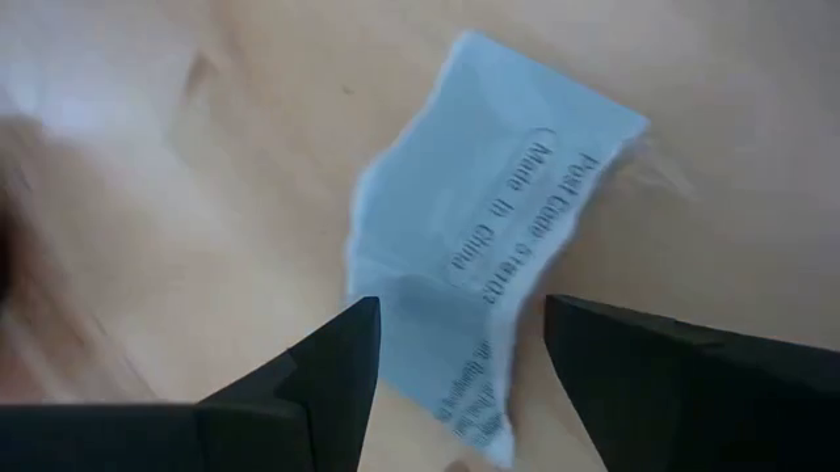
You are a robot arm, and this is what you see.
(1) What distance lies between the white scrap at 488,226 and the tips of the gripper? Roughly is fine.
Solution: About 0.02 meters
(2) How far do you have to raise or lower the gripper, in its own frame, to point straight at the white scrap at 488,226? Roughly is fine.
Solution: Up: 0.02 meters
